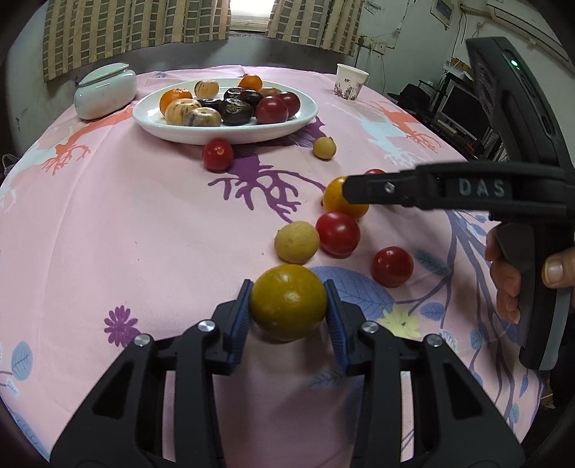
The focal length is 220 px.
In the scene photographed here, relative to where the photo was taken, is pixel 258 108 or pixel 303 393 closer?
pixel 303 393

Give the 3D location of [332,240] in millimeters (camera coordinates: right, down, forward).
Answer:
(30, 8, 143)

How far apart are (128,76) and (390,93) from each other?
1423mm

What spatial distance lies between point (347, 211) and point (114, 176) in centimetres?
21.7

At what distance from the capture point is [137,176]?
0.17 m

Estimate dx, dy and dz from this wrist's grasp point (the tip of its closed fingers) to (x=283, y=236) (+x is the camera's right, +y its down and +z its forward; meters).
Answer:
(-0.002, -0.030, 0.006)

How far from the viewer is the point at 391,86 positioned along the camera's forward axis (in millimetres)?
1138

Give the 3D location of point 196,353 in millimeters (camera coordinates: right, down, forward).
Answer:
(-31, 42, 61)

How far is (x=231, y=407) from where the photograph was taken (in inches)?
3.14

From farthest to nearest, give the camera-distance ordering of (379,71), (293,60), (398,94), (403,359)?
1. (398,94)
2. (379,71)
3. (293,60)
4. (403,359)

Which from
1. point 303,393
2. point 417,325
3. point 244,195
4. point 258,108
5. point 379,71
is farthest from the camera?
point 379,71

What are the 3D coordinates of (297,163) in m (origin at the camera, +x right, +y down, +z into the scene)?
(0.010, -0.067, 0.221)

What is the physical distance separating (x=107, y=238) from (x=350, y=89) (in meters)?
0.49

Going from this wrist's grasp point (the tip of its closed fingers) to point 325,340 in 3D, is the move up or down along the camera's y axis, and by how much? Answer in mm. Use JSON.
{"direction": "down", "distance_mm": 29}

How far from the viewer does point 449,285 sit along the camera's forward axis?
15.3 centimetres

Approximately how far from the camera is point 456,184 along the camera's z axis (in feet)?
0.22

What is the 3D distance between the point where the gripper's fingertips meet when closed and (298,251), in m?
0.02

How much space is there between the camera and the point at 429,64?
101.8 centimetres

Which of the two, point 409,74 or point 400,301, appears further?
point 409,74

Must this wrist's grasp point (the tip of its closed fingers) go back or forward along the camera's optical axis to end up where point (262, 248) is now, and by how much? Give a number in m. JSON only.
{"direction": "forward", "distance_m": 0.019}

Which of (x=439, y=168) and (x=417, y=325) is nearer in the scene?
(x=439, y=168)

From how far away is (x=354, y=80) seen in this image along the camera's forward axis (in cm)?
37.5

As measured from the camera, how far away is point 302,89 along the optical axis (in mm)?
421

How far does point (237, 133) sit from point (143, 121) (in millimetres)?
106

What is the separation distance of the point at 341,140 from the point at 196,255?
24.2cm

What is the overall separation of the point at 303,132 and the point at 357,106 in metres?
0.24

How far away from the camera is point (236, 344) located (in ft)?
0.25
